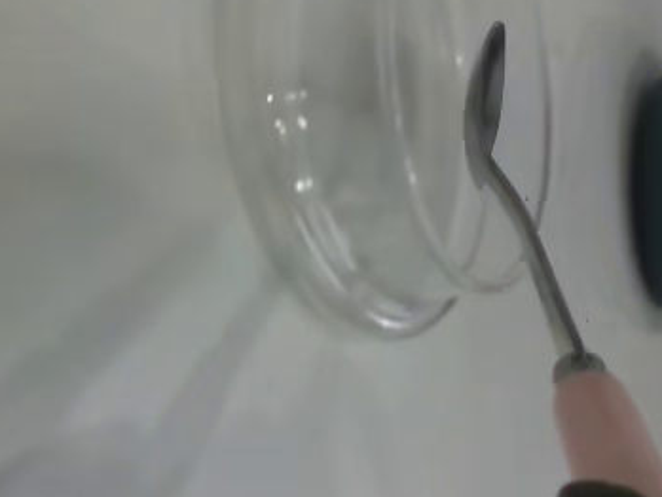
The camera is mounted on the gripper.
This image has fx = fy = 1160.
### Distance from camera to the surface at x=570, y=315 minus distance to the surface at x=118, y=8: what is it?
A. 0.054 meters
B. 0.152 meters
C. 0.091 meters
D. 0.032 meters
B.

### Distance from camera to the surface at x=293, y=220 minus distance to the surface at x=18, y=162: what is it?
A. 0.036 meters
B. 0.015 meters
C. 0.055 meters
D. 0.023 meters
C.

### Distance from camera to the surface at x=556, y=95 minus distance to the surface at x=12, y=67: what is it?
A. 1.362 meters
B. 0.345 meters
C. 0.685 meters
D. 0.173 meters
D.

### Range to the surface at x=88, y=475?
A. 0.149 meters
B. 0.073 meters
A.

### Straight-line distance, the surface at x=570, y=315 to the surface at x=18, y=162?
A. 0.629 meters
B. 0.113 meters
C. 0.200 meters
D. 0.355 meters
C.

